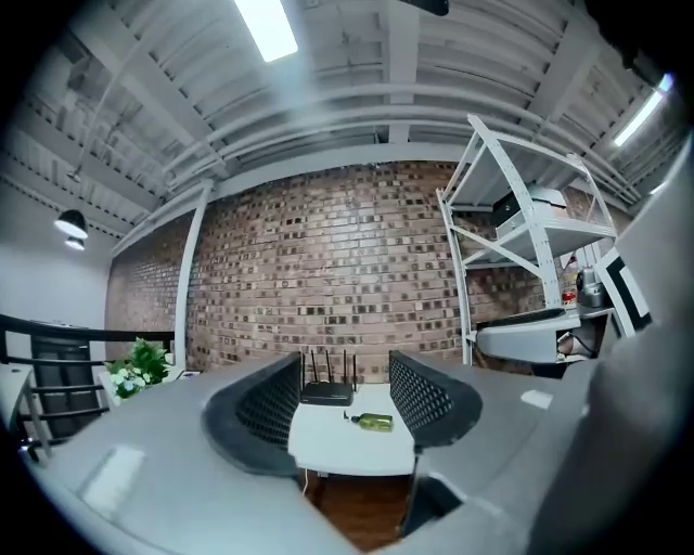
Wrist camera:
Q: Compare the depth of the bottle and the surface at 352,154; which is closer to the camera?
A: the bottle
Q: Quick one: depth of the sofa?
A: I can't answer that: there isn't a sofa in the photo.
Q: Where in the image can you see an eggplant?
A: I can't find the eggplant in this picture.
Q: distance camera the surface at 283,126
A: 37.7 inches
